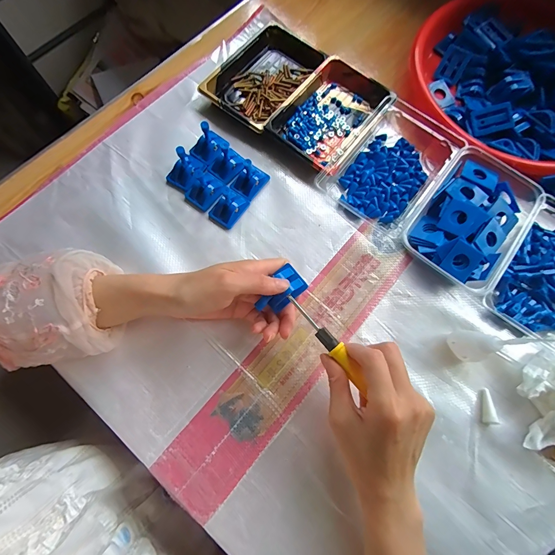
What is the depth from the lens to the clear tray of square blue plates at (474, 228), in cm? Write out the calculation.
Edges: (507, 165), (440, 274)
Real size parallel to the image plane ≈ 15.2 cm
Size in pixels = √((507 - 440)² + (274 - 165)²) = 128 px
Focal length ≈ 310 px
Depth = focal length · real size / size in pixels = 310 · 15.2 / 128 = 36.8 cm
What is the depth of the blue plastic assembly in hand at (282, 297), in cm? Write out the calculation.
Edges: (256, 310), (298, 273)
Real size parallel to the image plane ≈ 5.6 cm
Size in pixels = √((298 - 256)² + (310 - 273)²) = 56 px
Depth = focal length · real size / size in pixels = 310 · 5.6 / 56 = 31.0 cm
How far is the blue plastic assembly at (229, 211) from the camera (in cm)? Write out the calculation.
Edges: (239, 194), (218, 224)
Real size parallel to the image plane ≈ 4.5 cm
Size in pixels = √((239 - 218)² + (224 - 194)²) = 37 px
Depth = focal length · real size / size in pixels = 310 · 4.5 / 37 = 37.7 cm
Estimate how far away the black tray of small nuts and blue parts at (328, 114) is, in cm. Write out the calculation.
Edges: (364, 75), (294, 150)
Real size parallel to the image plane ≈ 13.6 cm
Size in pixels = √((364 - 294)² + (150 - 75)²) = 103 px
Depth = focal length · real size / size in pixels = 310 · 13.6 / 103 = 40.9 cm
